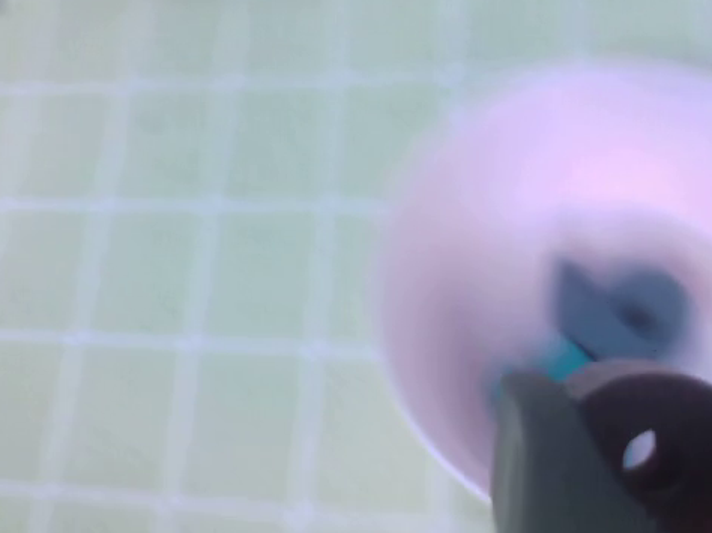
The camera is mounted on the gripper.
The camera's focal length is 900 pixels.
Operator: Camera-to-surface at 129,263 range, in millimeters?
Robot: 305
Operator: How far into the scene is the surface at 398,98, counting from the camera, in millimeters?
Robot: 315
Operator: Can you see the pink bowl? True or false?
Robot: true
